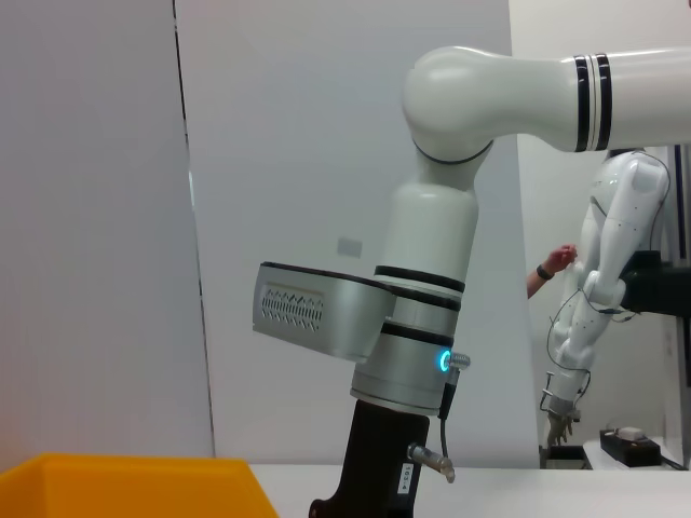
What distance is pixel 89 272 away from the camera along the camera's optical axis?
62.5 cm

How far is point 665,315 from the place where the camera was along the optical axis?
1.990m

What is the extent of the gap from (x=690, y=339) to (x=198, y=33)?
1629 mm

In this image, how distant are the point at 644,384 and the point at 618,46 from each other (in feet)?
3.969

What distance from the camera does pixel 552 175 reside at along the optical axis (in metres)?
2.466

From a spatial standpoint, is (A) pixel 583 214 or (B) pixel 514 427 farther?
(A) pixel 583 214

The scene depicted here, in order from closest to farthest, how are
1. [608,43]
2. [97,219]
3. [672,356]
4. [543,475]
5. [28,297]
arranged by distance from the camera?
[28,297], [97,219], [543,475], [672,356], [608,43]

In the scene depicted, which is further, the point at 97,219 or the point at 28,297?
the point at 97,219

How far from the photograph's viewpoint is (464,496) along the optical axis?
68.5 cm

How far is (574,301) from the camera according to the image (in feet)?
6.287

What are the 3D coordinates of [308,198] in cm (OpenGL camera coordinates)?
(-3.7, 7.8, -79.5)

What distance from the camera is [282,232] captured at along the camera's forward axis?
31.68 inches

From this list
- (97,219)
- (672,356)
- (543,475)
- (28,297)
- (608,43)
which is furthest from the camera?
(608,43)

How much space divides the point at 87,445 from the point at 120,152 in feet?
0.958

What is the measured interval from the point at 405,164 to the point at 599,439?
1.774 m

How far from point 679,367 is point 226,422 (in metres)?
1.514

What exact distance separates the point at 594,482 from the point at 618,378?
189.5cm

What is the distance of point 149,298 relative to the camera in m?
0.721

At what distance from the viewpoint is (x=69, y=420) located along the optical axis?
0.589m

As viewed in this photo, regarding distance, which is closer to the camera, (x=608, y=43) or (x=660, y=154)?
(x=660, y=154)

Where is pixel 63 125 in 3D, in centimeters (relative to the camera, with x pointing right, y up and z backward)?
(-24.9, 12.4, -60.2)

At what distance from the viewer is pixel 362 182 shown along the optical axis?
781 millimetres

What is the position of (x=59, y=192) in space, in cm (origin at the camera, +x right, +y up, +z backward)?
(-24.8, 6.2, -59.2)
